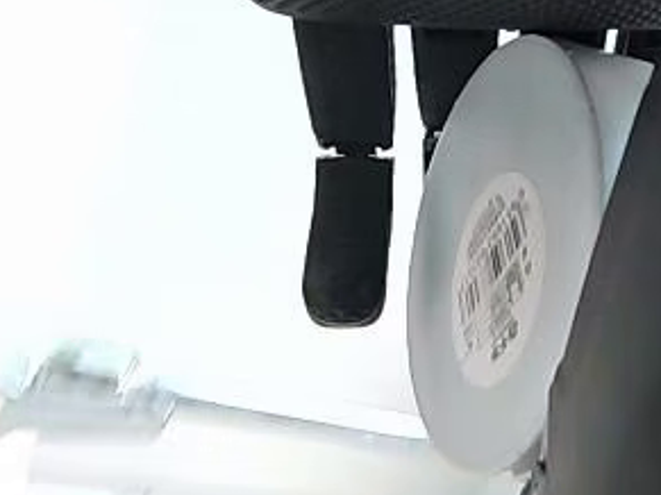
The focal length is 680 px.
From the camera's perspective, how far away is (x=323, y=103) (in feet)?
0.472

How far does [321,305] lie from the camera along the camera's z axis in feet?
0.511

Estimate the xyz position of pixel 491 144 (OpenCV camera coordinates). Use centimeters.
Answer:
(2.5, -1.6, 10.3)

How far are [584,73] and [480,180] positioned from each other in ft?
0.091

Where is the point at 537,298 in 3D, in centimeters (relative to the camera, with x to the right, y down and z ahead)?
(2.7, 0.7, 8.6)

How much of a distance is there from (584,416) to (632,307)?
0.014 m

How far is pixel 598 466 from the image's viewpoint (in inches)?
2.43

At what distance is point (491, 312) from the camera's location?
0.098 metres

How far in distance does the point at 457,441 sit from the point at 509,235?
3.4 centimetres

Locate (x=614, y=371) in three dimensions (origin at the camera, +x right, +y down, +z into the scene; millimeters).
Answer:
(25, 11, 57)

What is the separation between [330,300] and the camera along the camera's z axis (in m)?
0.155

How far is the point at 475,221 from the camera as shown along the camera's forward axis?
104 millimetres

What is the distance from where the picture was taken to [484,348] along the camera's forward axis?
0.099 meters

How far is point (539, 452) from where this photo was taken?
0.085 meters

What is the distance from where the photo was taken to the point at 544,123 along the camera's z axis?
0.088 m
